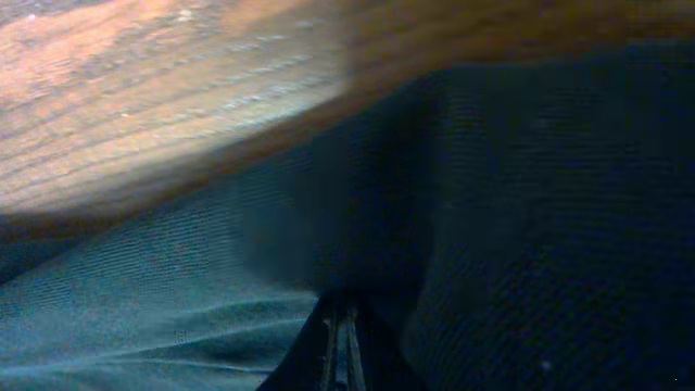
Operator: If you measured from the camera, would the spot at (46, 243) or the black cloth at (521, 217) be closer? Tell me briefly.
Robot: the black cloth at (521, 217)
Operator: What is the distance between the camera and the spot at (552, 67)? Answer in a sentence.
Robot: The spot at (552, 67) sits about 61 mm away.
Operator: Quick one: depth of the spot at (41, 240)? Answer in a sentence.
Robot: It's 126 mm away.
Operator: Would the spot at (114, 179) be farther from the viewpoint than the spot at (584, 96)? (Y/N)
Robot: Y
Operator: At what distance from the camera does the spot at (111, 85) appear? Answer in a sentence.
Robot: That's 86 mm.
Operator: Depth to the spot at (401, 305), please. Tell me briefly.
Robot: Estimated at 85 mm.
Operator: Please determine how far apart the black cloth at (521, 217) and the spot at (552, 67) are. Tell me briefly.
Robot: Close to 27 mm.
Operator: Roughly how far is the spot at (114, 179) from the spot at (111, 85) in the actual scene? Tell me briefly.
Robot: ~29 mm
